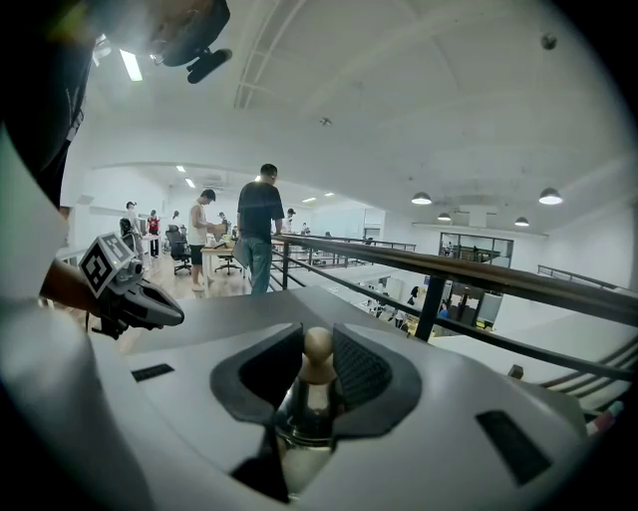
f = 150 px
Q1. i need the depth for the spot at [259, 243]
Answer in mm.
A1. Approximately 1612 mm.

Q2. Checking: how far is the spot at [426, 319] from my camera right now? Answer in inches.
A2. Approximately 19.3 in.

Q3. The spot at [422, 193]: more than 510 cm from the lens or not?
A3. Nope.

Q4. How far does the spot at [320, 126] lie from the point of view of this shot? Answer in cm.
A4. Approximately 248.2 cm.

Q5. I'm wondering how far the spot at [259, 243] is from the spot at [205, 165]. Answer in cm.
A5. Approximately 222.2 cm.

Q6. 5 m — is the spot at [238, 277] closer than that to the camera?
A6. Yep.

